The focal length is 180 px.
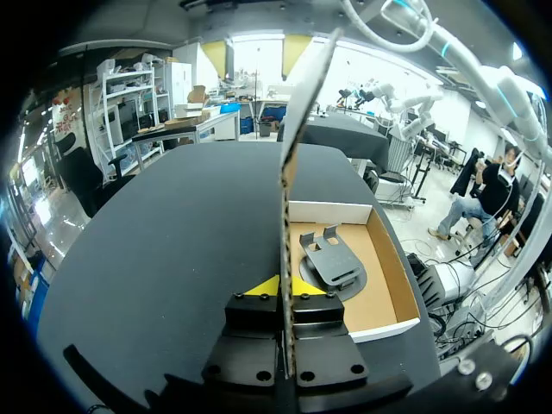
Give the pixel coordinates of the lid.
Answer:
[297, 130]

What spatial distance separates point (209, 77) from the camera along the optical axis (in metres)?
3.383

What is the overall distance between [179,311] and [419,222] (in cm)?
206.2

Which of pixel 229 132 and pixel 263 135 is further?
pixel 263 135

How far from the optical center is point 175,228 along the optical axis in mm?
278

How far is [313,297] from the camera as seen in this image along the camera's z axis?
8.2cm

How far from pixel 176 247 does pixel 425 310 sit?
37.8 centimetres

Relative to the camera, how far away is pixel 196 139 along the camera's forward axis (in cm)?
114.7

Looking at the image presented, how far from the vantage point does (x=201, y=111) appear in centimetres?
118.6

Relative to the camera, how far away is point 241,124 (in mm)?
3618

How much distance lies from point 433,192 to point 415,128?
144.1 cm

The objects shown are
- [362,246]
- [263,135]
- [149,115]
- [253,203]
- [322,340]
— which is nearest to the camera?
[322,340]

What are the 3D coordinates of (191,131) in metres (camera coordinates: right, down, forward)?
(-0.667, -0.594, 1.101)

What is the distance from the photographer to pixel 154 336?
0.133m

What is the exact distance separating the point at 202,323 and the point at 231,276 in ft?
0.243

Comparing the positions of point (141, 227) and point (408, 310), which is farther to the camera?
point (141, 227)

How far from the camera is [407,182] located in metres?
1.503

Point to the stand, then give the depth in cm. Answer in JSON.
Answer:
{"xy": [332, 263], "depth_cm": 22.4}

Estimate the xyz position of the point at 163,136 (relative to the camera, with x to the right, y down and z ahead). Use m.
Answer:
(-0.950, -0.605, 1.108)
